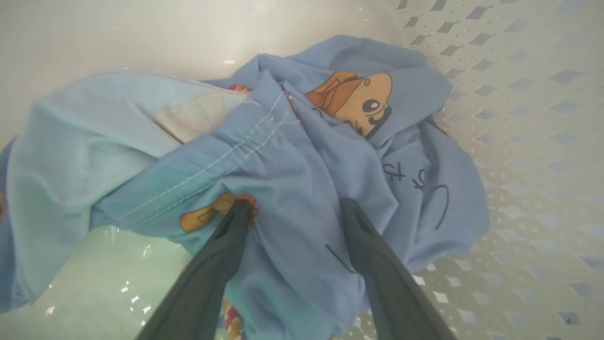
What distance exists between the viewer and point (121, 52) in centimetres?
10.2

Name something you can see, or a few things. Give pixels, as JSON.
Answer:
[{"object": "basket", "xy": [518, 118]}, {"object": "light-blue clothes", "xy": [302, 156]}]

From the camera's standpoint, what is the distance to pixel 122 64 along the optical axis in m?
0.10
